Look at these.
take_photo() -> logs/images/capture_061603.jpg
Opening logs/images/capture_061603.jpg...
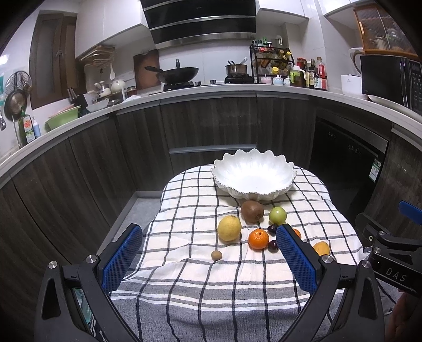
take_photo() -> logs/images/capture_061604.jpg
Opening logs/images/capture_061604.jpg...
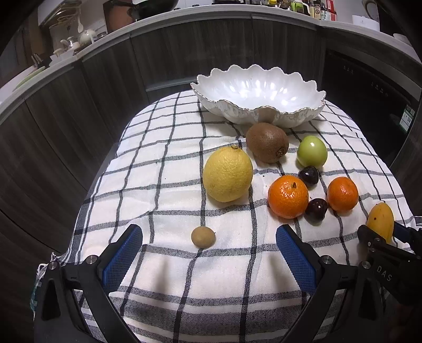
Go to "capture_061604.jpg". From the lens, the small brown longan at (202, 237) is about 14.7 cm away.
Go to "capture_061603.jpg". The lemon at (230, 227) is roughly 5.4 cm across.
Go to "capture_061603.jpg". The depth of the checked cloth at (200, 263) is 31.5 cm.
